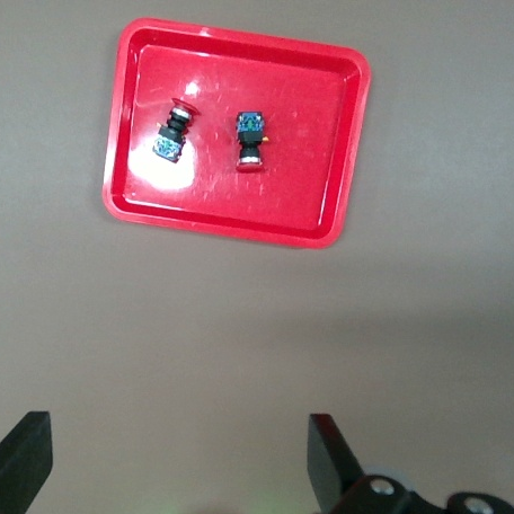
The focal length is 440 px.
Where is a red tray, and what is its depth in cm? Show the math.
Location: (308, 87)
Endpoints: (110, 115), (356, 152)
Apparent size = sqrt((356 - 110)^2 + (152 - 115)^2) = 249 px
Actual size: about 33.2 cm
Depth = focal length * actual size / apparent size = 440 * 33.2 / 249 = 58.7 cm
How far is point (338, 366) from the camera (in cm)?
66.6
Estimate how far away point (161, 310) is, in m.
0.653
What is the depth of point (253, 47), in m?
0.570
